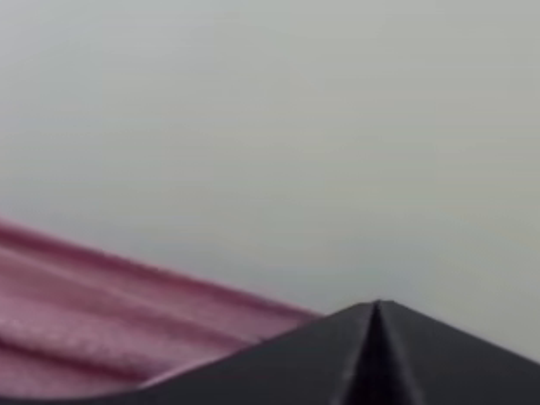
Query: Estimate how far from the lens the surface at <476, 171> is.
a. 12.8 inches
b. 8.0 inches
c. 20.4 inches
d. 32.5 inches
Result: a
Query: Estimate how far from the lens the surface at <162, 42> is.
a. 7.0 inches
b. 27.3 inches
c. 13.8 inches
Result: c
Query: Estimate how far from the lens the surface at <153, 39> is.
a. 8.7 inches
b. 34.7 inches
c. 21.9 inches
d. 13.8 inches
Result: d
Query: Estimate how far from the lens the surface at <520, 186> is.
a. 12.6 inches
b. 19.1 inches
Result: a
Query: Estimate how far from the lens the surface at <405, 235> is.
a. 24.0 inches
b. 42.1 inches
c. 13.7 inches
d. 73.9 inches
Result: c
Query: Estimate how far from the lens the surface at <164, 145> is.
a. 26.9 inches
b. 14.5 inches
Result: b
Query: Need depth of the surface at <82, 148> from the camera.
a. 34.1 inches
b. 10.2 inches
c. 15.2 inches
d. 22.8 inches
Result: c
